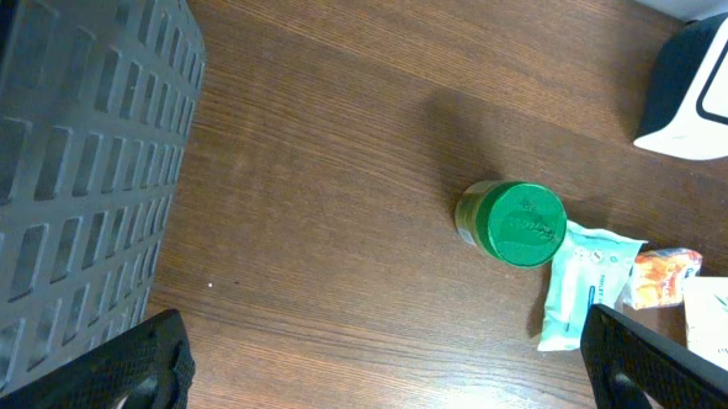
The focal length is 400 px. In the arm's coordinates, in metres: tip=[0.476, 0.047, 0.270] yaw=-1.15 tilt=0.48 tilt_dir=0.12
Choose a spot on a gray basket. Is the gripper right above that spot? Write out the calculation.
Gray basket: pixel (100, 56)
Going straight down, the gripper lands at: (341, 224)
Gap right in the picture ≈ -0.106 m
Gap up in the picture ≈ 0.086 m
Picture right, in the arm's axes = (cos(yaw), sin(yaw)) = (cos(-1.15), sin(-1.15)) = (0.408, -0.913)
Picture up, in the arm's axes = (-sin(yaw), cos(yaw)) = (0.913, 0.408)
Move = gap right × picture right + gap up × picture up = -0.106 × (0.408, -0.913) + 0.086 × (0.913, 0.408) = (0.035, 0.132) m
Goal = tip + move = (0.476, 0.047) + (0.035, 0.132) = (0.511, 0.179) m
Length of the move = √(0.035² + 0.132²) = 0.137 m
Lined up (within 0.02 m)? 0.137 ≥ 0.02, so no
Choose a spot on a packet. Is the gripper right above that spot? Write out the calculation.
Packet: pixel (596, 254)
Going straight down, the gripper lands at: (341, 224)
Gap right in the picture ≈ 0.241 m
Gap up in the picture ≈ -0.027 m
Picture right, in the arm's axes = (cos(yaw), sin(yaw)) = (cos(-1.15), sin(-1.15)) = (0.408, -0.913)
Picture up, in the arm's axes = (-sin(yaw), cos(yaw)) = (0.913, 0.408)
Move = gap right × picture right + gap up × picture up = 0.241 × (0.408, -0.913) + (-0.027) × (0.913, 0.408) = (0.074, -0.231) m
Goal = tip + move = (0.476, 0.047) + (0.074, -0.231) = (0.550, -0.184) m
Length of the move = √(0.074² + (-0.231)²) = 0.243 m
Lined up (within 0.02 m)? 0.243 ≥ 0.02, so no
